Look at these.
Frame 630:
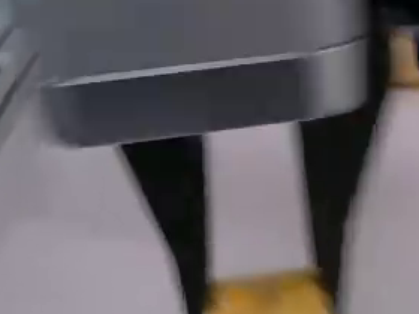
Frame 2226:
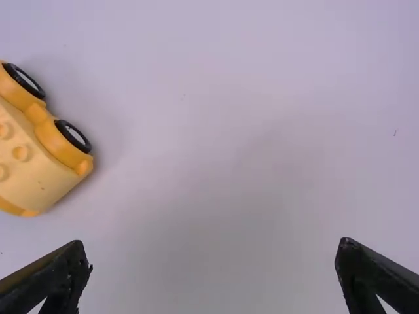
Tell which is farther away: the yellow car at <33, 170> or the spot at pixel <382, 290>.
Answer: the yellow car at <33, 170>
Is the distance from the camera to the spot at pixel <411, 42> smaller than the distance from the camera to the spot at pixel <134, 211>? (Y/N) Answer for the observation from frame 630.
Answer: N
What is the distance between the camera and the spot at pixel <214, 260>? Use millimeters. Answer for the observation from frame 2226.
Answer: 177 millimeters
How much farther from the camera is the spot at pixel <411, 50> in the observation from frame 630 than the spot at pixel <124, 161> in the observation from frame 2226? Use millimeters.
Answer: 306 millimeters
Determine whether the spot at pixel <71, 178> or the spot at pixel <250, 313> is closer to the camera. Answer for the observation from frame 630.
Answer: the spot at pixel <250, 313>
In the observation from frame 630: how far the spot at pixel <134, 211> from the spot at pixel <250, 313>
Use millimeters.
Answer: 266 millimeters
